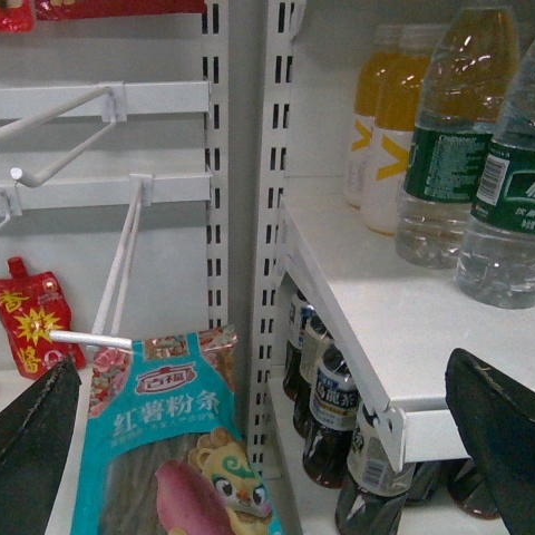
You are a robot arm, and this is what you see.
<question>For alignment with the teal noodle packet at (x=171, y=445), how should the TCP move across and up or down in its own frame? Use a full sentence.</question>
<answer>To center the teal noodle packet at (x=171, y=445) on the tool axis, the gripper moves 59 millimetres to the left and 312 millimetres down.</answer>
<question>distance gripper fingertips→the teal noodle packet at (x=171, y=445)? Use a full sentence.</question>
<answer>From the fingertips, the distance to the teal noodle packet at (x=171, y=445) comes to 395 millimetres.</answer>
